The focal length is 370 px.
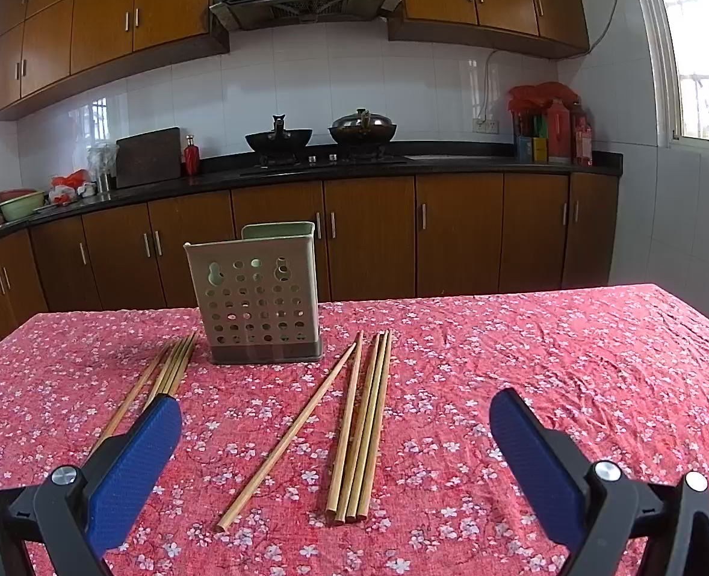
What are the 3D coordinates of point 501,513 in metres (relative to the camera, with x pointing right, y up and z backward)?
(0.101, -0.152, -0.204)

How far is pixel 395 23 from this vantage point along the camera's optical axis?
1.530m

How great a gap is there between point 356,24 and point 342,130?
2.445 feet

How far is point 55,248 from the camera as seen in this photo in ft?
4.476

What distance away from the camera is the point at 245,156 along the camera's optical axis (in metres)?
1.846

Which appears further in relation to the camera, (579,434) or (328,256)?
(328,256)

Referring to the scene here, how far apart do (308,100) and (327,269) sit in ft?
3.151

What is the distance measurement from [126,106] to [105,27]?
1.797 ft

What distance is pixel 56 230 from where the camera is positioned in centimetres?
133.6

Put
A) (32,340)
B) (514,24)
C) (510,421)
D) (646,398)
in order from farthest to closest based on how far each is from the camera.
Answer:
1. (514,24)
2. (32,340)
3. (646,398)
4. (510,421)

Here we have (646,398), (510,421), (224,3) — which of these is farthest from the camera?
(224,3)

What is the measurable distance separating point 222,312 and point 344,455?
0.656ft

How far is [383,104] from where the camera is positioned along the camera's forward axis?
184.3 cm

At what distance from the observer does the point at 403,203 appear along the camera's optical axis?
58.57 inches

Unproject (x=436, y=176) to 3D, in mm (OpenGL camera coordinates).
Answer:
(338, 456, -1458)

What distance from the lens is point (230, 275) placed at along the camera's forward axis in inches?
14.04

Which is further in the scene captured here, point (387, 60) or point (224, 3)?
point (387, 60)

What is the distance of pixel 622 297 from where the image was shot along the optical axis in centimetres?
51.7

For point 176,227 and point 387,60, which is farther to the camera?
point 387,60

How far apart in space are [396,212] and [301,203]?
0.390 metres

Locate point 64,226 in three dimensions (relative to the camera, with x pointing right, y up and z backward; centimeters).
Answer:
(-135.6, 29.1, -133.5)

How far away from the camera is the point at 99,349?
419 millimetres

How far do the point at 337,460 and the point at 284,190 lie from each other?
1.297 metres
